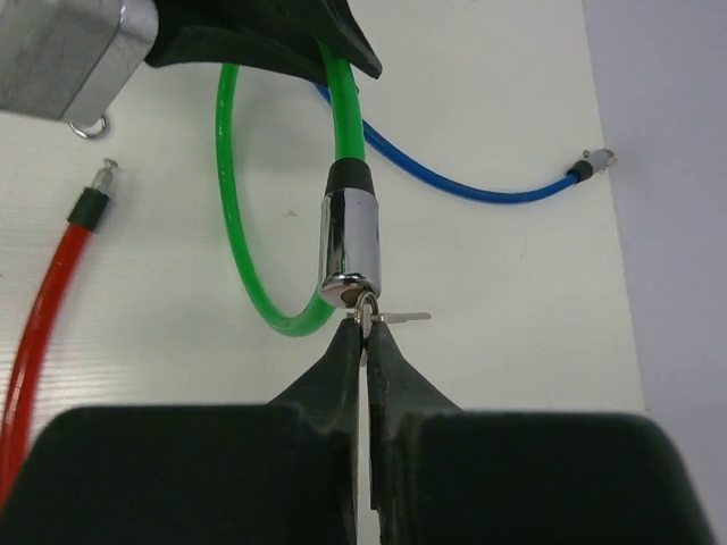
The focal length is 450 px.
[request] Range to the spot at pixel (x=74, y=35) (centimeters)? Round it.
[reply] 10 centimeters
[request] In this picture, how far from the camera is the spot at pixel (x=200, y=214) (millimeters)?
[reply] 329 millimeters
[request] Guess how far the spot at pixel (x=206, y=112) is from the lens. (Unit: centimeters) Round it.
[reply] 34 centimeters
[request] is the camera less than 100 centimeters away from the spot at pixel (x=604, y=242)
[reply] Yes
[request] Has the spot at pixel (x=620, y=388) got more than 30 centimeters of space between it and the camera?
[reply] Yes
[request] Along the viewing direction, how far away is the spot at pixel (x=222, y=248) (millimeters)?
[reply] 332 millimeters
